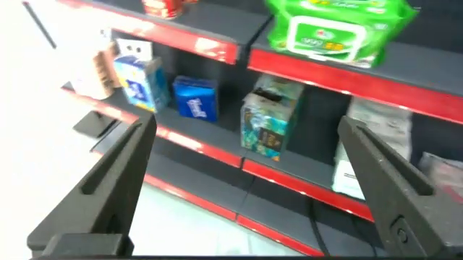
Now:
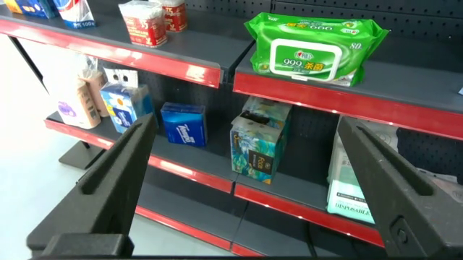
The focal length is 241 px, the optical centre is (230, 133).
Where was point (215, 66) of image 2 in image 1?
[231, 42]
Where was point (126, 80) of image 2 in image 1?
[139, 51]
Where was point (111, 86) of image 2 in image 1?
[124, 57]
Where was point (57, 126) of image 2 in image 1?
[71, 96]
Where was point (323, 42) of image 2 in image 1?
[345, 22]
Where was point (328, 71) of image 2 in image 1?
[348, 52]
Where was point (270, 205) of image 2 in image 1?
[276, 181]
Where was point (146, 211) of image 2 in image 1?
[155, 179]
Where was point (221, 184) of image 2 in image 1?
[229, 159]
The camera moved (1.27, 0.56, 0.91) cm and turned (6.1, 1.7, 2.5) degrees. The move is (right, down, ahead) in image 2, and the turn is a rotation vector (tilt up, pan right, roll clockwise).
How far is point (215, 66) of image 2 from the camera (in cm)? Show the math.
In image 1: (231, 42)
Lens distortion: small
With the camera's turn undone = (231, 42) rotated by (-6.1, -1.7, -2.5) degrees = (221, 70)
Parallax in x = 221 − 215 = 6 px, too small to triangulate
Estimated depth ≈ 48.9 cm
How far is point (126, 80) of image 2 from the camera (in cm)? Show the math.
In image 1: (139, 51)
Lens distortion: small
With the camera's turn undone = (139, 51) rotated by (-6.1, -1.7, -2.5) degrees = (131, 82)
Parallax in x = 131 − 126 = 5 px, too small to triangulate
Estimated depth ≈ 81.8 cm
